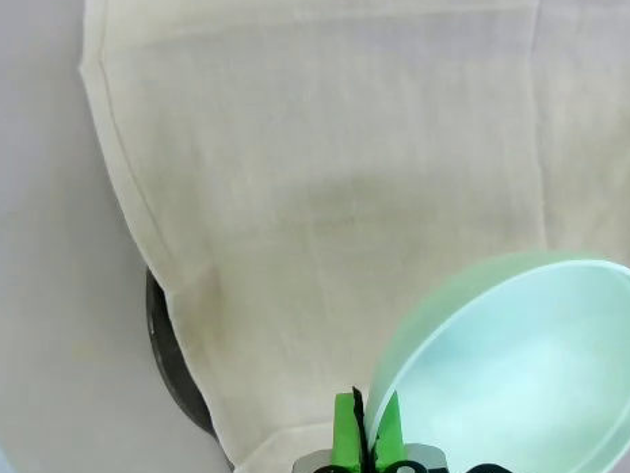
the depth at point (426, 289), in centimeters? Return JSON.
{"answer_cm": 25.4}

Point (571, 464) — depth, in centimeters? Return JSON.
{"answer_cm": 18.3}

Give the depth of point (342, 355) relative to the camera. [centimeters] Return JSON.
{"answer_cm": 25.8}

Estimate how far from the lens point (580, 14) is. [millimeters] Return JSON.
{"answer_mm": 222}

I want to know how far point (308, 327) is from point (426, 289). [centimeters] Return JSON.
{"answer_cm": 6.5}

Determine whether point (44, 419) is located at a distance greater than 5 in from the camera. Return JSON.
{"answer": true}

